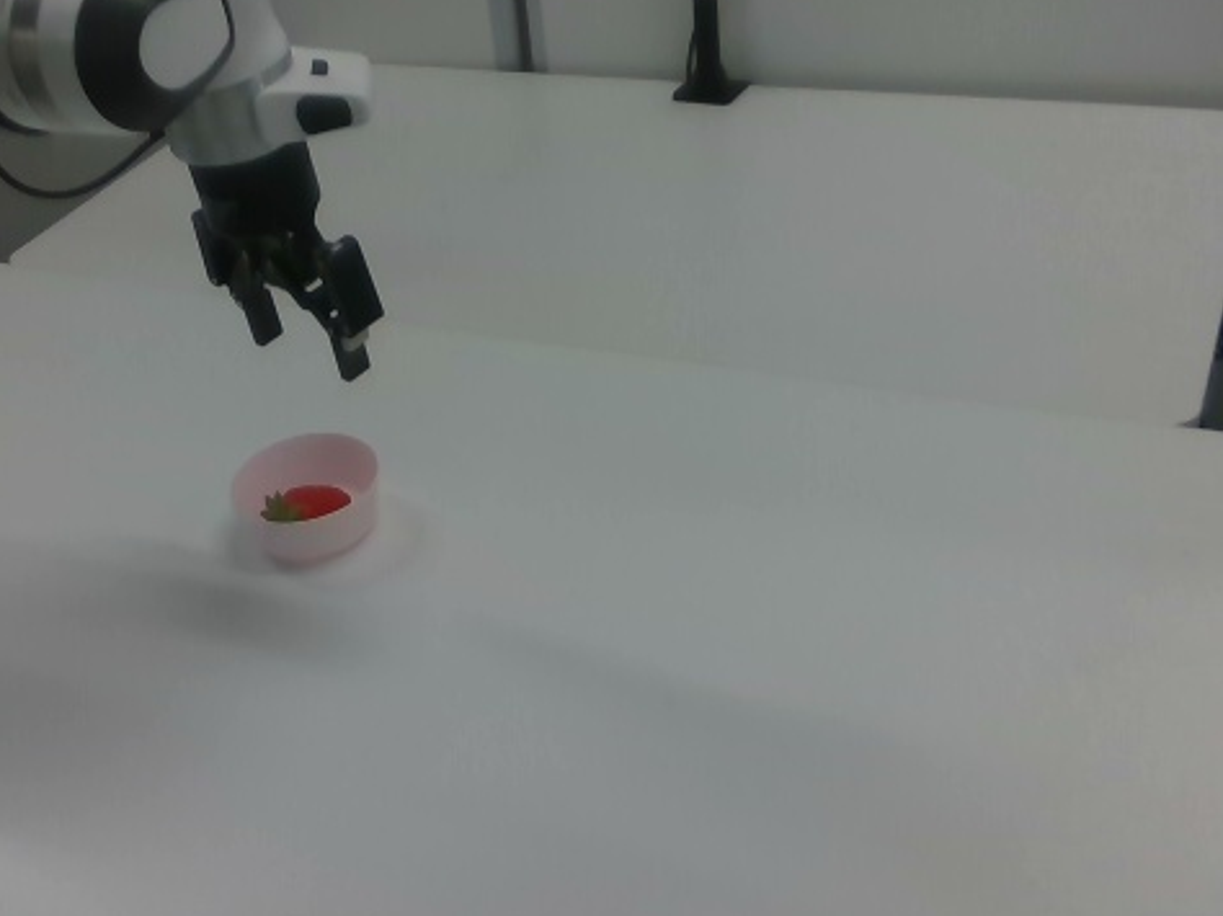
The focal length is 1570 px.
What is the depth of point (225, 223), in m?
0.970
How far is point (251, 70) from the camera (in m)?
0.911
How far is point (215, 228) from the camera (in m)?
0.981
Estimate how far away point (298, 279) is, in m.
1.002
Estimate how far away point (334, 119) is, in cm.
93.3
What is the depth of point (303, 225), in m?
0.979
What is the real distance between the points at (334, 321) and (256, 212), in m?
0.087
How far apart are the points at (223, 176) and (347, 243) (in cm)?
8.6
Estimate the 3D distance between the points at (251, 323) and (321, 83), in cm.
21.3
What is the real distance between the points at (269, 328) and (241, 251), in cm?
9.1
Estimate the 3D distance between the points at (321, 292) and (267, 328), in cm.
10.1
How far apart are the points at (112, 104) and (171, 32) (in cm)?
5.0
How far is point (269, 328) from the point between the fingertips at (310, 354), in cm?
4.4
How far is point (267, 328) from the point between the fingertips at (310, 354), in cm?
4.4
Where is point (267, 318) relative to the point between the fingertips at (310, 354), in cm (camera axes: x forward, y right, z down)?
2.0, -3.3, -2.6
